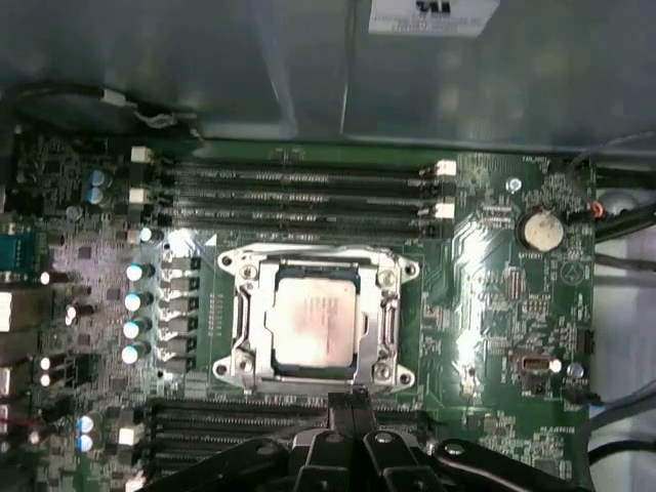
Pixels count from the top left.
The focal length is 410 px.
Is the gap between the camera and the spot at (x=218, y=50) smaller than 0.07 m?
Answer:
Nope
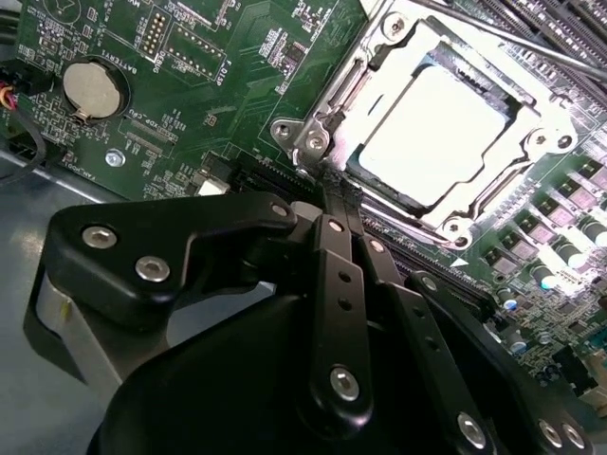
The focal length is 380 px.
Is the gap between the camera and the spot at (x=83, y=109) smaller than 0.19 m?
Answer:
Yep
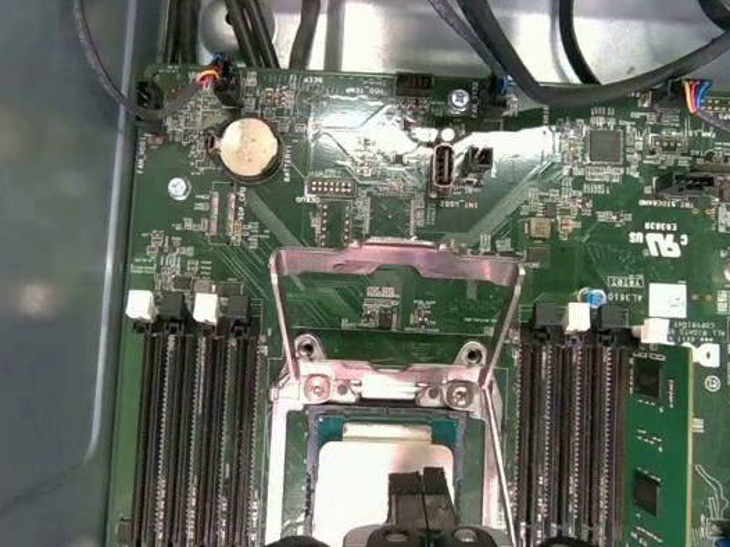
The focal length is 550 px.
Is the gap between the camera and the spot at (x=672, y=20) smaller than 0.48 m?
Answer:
Yep
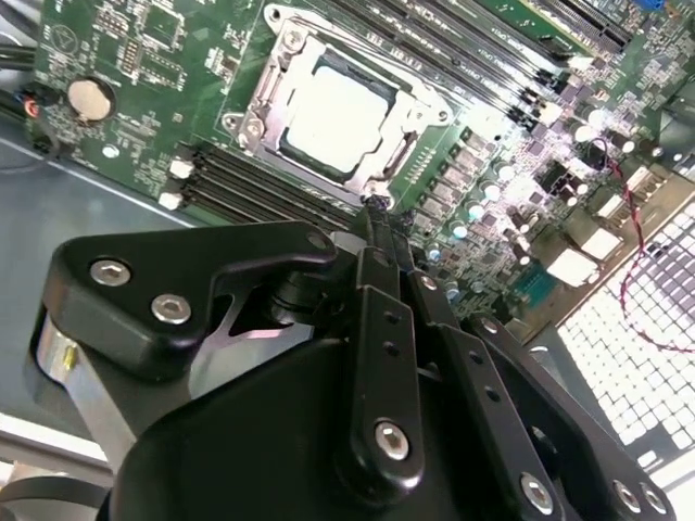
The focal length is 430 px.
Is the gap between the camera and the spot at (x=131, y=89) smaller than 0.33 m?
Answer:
Yep
